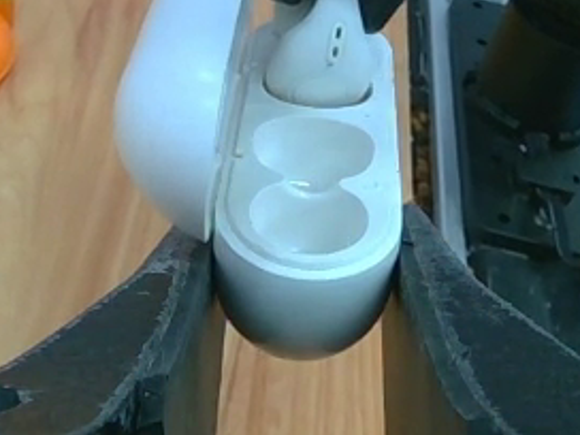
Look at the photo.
camera to the surface at (26, 22) distance pls
A. 0.831 metres
B. 0.435 metres
C. 0.227 metres
Answer: B
What is the depth value of the surface at (182, 175)?
A. 0.600 metres
B. 0.188 metres
C. 0.105 metres
D. 0.336 metres
Answer: C
I need to know which of the surface at (35, 242) and the surface at (173, 248) is farther from the camera.
A. the surface at (173, 248)
B. the surface at (35, 242)
Answer: B
